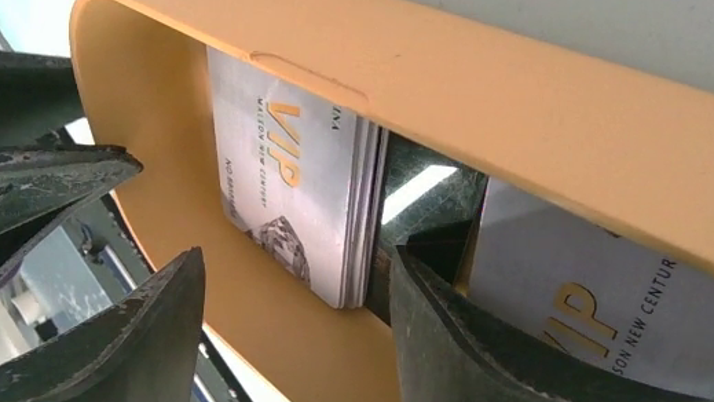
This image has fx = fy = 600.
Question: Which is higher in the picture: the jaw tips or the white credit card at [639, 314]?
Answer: The jaw tips

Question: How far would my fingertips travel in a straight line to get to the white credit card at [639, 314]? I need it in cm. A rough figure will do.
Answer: Around 8cm

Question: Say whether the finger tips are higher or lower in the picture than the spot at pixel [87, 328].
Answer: Higher

